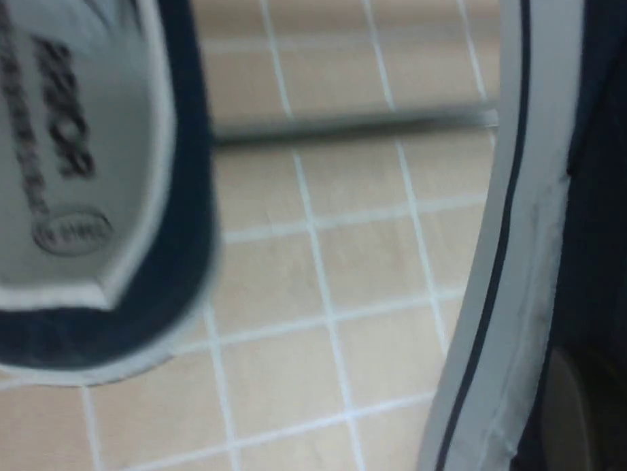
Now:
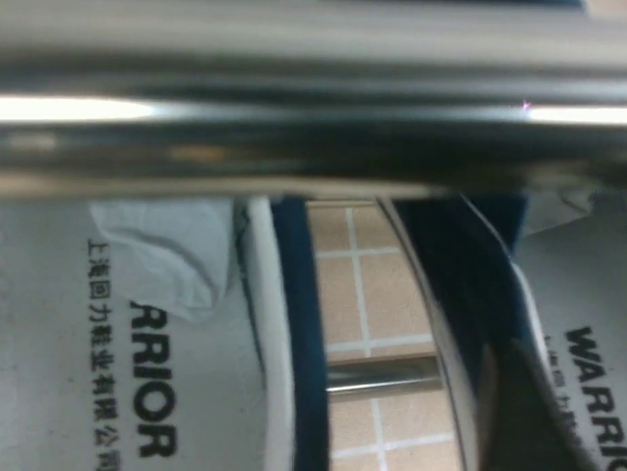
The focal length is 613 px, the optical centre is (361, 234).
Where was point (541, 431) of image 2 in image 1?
on the gripper
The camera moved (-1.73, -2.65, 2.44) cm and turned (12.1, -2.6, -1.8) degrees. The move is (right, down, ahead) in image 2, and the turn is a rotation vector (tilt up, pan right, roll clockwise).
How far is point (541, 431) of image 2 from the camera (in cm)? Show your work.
Match in image 1: it moves with the camera, so can't triangulate
Depth by eye ≈ 8.7 cm
